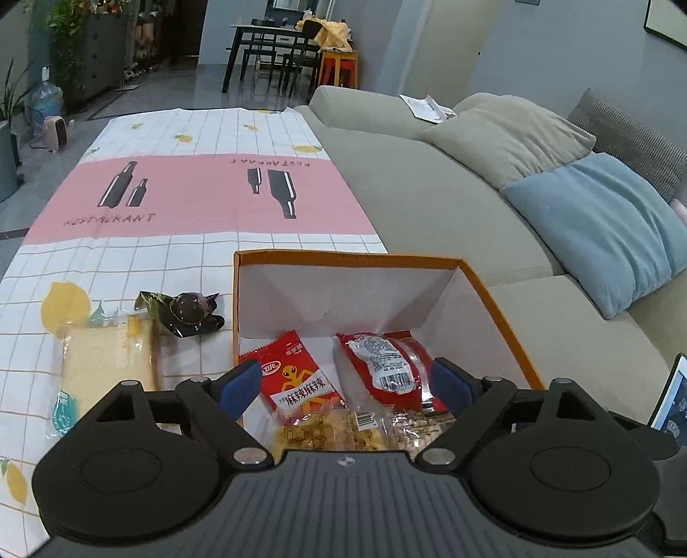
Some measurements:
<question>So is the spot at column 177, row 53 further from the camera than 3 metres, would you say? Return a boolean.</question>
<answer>True</answer>
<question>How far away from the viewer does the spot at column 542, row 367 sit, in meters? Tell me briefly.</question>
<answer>Around 0.372 metres.</answer>
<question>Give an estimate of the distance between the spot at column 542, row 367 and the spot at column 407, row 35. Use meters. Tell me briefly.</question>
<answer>roughly 2.606 metres</answer>
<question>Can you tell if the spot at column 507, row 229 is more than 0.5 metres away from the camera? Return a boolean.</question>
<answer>True</answer>
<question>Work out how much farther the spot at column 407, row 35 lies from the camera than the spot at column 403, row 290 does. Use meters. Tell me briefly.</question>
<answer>It's 1.604 metres deeper.</answer>
